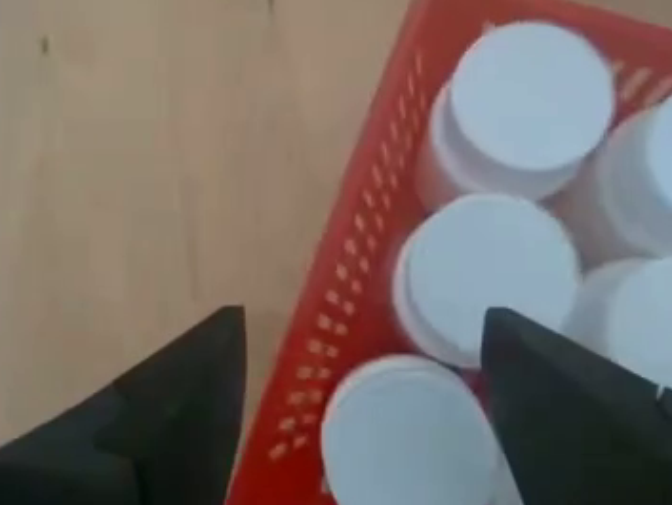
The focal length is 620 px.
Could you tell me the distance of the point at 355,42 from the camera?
215 mm

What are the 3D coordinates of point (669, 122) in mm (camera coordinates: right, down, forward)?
(69, -27, 131)

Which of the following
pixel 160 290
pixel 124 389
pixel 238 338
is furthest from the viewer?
pixel 160 290

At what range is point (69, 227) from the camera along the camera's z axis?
0.209 m

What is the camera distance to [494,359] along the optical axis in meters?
0.101

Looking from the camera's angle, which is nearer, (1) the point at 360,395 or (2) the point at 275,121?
(1) the point at 360,395

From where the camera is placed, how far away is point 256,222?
206mm

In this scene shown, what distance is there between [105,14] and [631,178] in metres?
0.185

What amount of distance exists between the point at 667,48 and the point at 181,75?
15.0cm

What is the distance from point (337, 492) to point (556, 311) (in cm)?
5.7

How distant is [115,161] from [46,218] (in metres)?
0.031

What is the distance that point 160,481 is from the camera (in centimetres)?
6.3

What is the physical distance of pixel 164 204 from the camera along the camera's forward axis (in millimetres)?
208

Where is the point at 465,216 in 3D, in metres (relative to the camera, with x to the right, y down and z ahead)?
(0.027, -0.008, 0.130)

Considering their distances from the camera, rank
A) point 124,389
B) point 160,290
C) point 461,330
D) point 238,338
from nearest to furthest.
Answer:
point 124,389, point 238,338, point 461,330, point 160,290

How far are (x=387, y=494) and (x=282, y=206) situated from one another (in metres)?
0.109

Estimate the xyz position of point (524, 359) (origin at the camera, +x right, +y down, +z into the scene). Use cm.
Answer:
(2.7, 1.5, 8.9)

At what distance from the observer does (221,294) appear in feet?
0.665

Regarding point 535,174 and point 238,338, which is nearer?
point 238,338

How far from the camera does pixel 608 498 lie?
2.78 inches

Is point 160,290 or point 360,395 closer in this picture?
point 360,395

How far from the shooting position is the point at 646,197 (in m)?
0.133

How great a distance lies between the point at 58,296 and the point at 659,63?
19.0 cm
